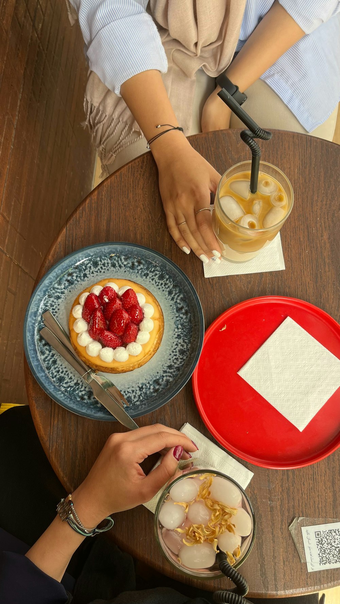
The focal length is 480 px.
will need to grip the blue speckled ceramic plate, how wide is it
21.1 cm
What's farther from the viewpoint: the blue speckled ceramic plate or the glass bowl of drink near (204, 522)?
the blue speckled ceramic plate
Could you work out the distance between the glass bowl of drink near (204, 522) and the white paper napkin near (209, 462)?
8.0 cm
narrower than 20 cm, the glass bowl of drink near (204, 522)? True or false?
true
